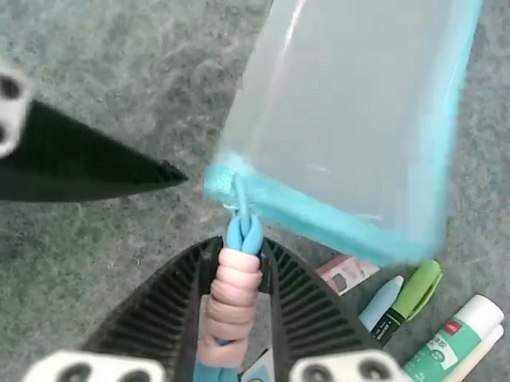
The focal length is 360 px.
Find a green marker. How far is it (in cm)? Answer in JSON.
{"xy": [415, 292], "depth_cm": 22.4}
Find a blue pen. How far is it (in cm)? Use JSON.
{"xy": [381, 302], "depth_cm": 22.1}
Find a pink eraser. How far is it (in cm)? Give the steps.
Position in the image: (347, 274)
Edges: (338, 255), (357, 284)
Size in the image = sqrt((357 - 338)**2 + (284 - 255)**2) = 35 px
Real size ~ 2.0 cm
Distance = focal length * real size / size in the image = 360 * 2.0 / 35 = 20.6 cm
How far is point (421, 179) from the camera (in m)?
0.240
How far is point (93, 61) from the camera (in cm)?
21.1
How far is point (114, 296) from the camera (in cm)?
20.7
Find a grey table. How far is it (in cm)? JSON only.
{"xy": [96, 80], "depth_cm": 21.1}
